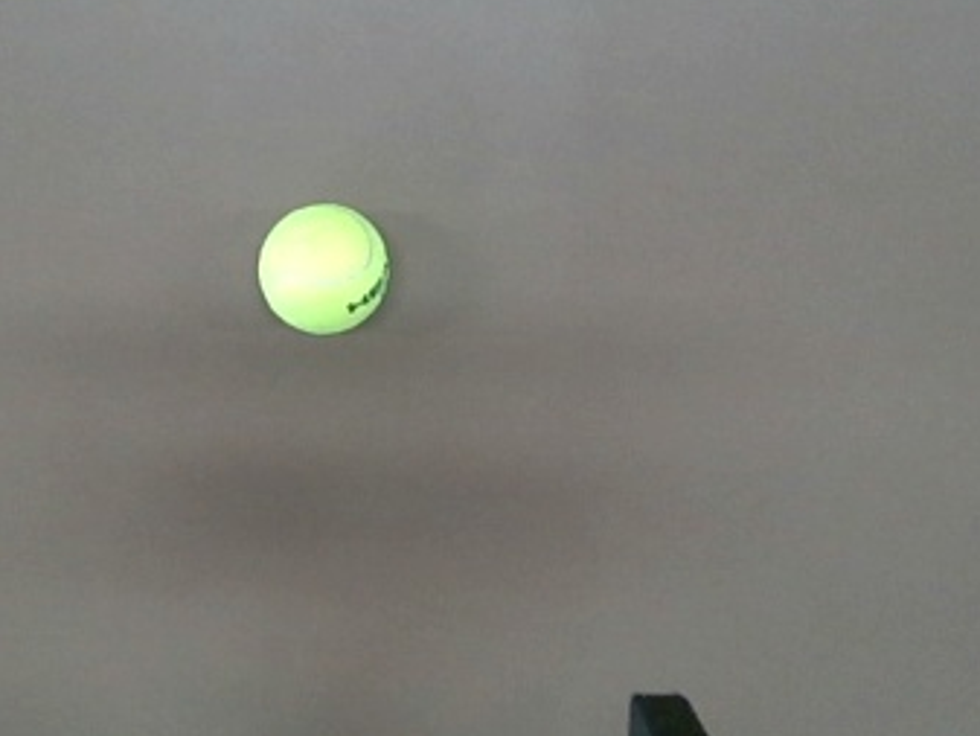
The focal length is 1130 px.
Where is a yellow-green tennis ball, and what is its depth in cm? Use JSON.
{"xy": [321, 257], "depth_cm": 55.0}
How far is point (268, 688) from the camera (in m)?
0.663
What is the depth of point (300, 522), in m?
0.641
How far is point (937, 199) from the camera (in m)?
0.593
